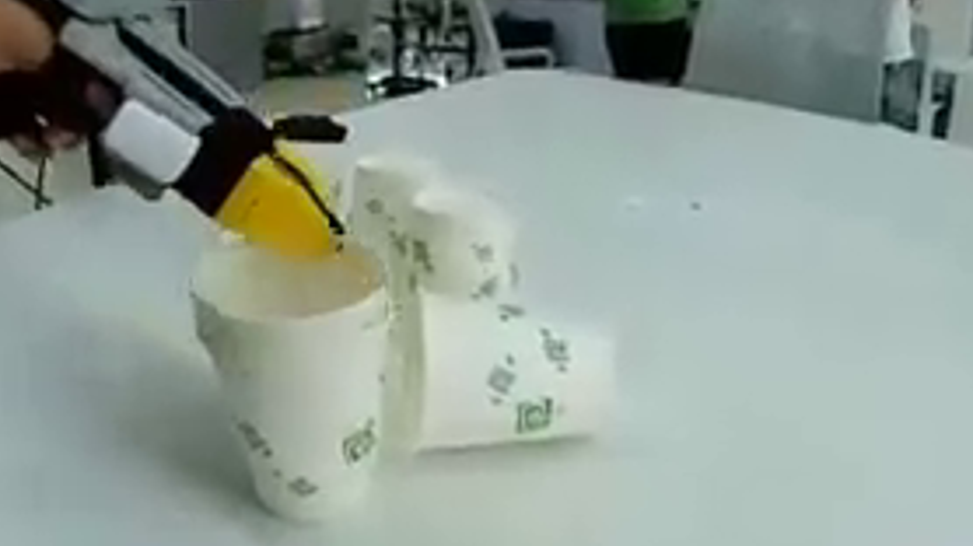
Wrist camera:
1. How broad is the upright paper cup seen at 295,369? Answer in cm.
5.8 centimeters
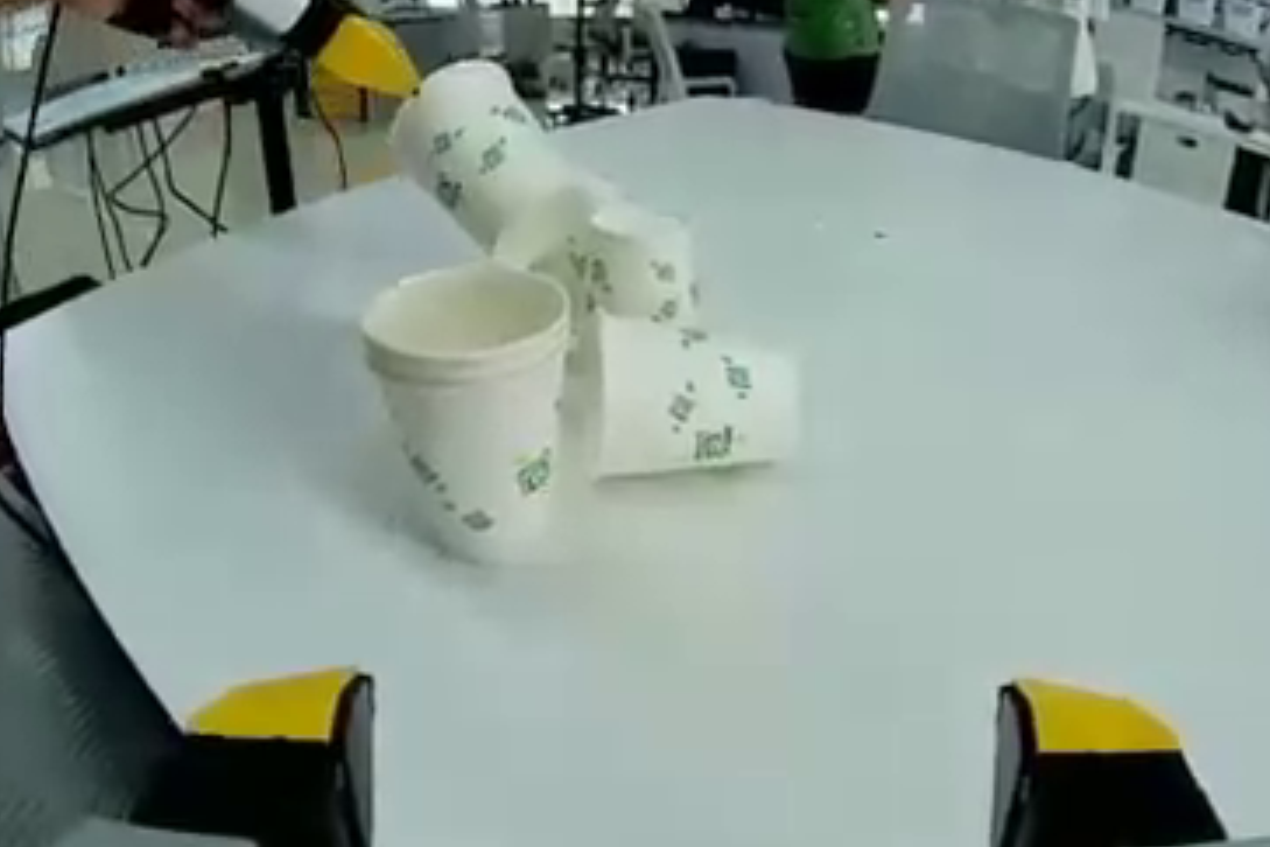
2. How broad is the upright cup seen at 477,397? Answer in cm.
5.8 centimeters
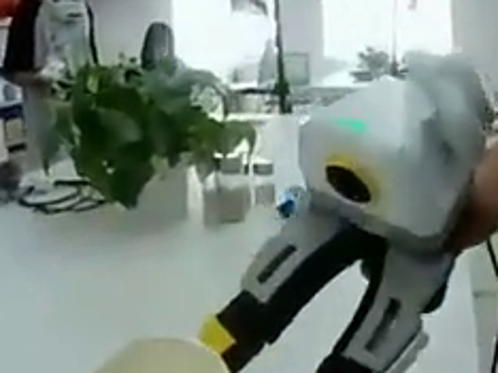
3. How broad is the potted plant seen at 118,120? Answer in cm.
27.9 centimeters
